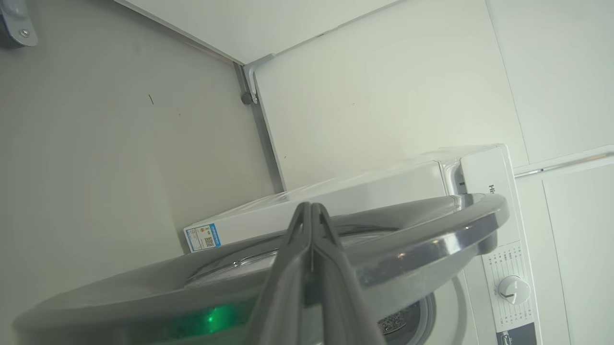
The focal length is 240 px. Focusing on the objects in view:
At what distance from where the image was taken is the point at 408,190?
41.8 centimetres

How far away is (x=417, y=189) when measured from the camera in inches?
16.41
